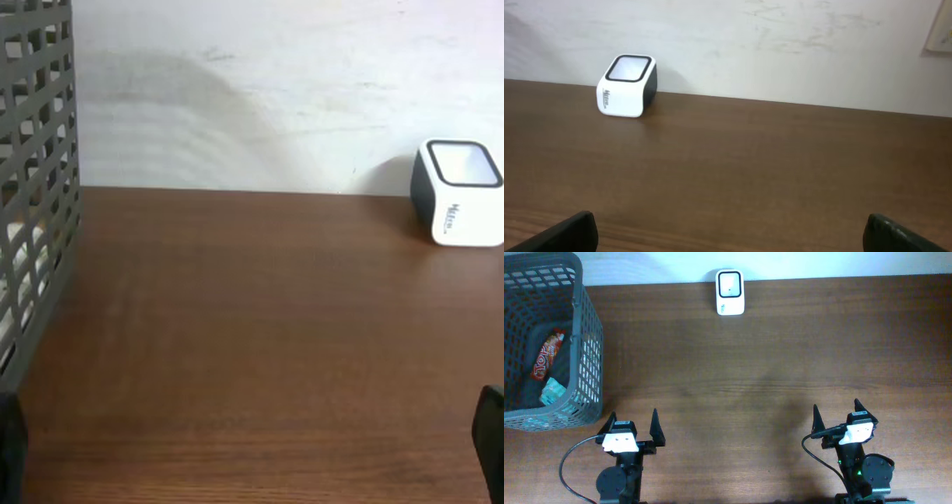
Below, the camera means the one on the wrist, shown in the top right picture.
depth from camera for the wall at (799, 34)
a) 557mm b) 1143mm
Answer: a
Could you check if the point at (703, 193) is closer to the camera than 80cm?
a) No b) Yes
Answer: b
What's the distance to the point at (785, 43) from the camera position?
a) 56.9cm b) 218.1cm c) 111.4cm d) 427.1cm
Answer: a
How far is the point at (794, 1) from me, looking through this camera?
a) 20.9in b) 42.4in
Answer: a
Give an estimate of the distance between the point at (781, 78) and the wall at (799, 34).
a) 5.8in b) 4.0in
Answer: b
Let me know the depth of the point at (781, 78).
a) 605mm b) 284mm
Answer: a
